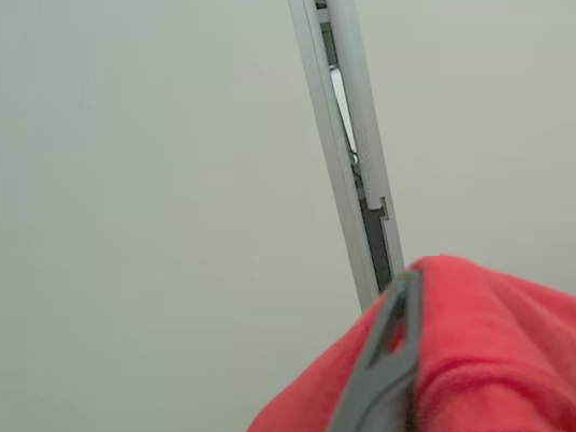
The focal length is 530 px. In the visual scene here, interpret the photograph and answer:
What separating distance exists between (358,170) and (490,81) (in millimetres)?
218

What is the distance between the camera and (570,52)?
68.0 centimetres

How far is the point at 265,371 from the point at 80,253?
10.77 inches

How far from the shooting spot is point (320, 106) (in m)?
0.691

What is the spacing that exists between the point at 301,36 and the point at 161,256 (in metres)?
0.321

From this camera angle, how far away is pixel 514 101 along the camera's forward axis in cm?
69.3

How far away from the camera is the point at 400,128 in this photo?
0.695 m

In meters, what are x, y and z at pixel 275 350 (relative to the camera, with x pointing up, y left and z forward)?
(-0.188, 0.018, 0.748)

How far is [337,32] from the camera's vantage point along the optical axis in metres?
0.671

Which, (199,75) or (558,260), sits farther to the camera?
(558,260)

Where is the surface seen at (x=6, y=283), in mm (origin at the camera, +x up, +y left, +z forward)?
(-81, 319, 706)

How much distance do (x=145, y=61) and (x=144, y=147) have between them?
97 millimetres

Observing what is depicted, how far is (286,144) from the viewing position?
0.695 metres

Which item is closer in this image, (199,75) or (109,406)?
(199,75)

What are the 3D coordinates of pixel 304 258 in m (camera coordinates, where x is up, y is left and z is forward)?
(-0.058, -0.022, 0.726)

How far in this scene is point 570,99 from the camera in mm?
695

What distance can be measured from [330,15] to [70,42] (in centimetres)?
28.6

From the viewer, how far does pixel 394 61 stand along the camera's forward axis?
2.222 ft

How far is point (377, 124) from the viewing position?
27.26 inches

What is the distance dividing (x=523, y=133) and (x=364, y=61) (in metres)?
0.245
